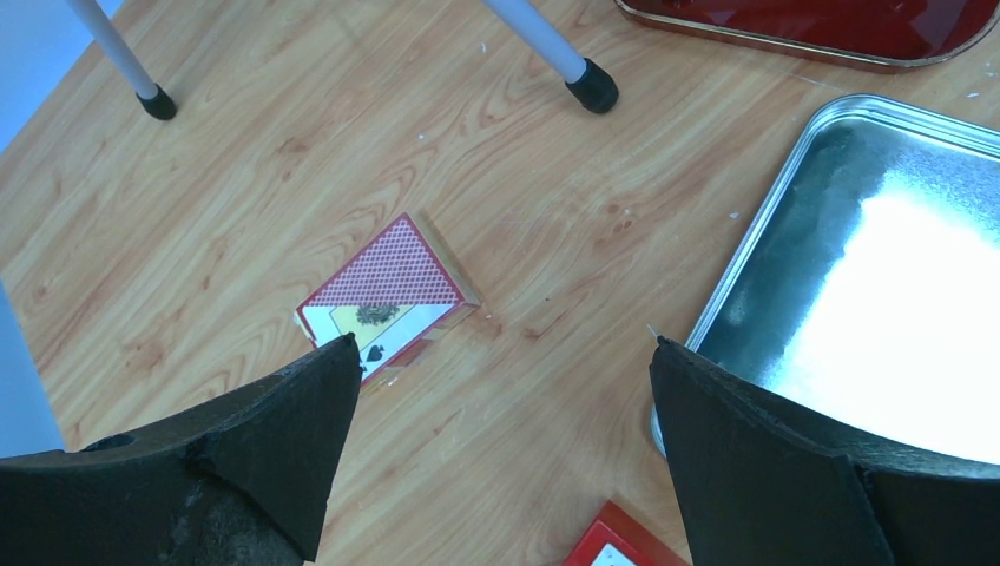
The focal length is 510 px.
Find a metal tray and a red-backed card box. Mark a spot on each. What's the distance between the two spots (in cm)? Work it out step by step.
Metal tray: pixel (848, 318), depth ≈ 22.1 cm
Red-backed card box: pixel (397, 297), depth ≈ 27.8 cm
Gap in the image plane ≈ 20.9 cm
Depth gap = 27.8 - 22.1 = 5.7 cm
Total distance = √(gap in the image plane² + depth gap²) = √(20.9² + 5.7²) = 21.7 cm
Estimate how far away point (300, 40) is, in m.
0.353
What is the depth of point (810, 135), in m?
0.233
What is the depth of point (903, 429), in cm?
21.0
